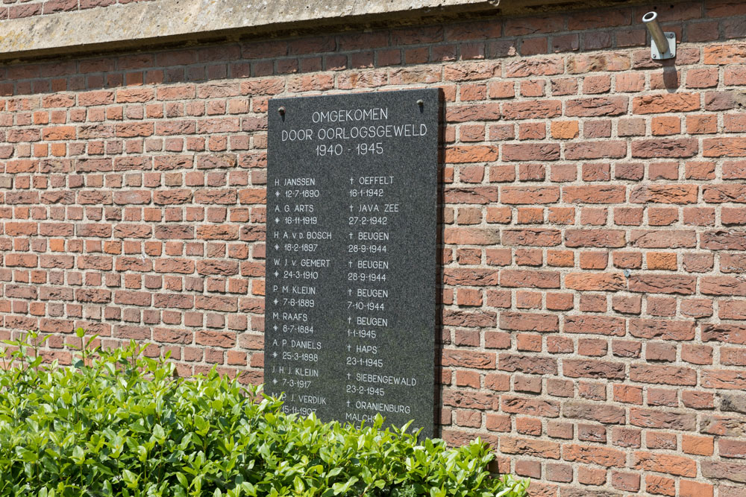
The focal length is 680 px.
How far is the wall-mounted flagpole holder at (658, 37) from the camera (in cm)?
291.4
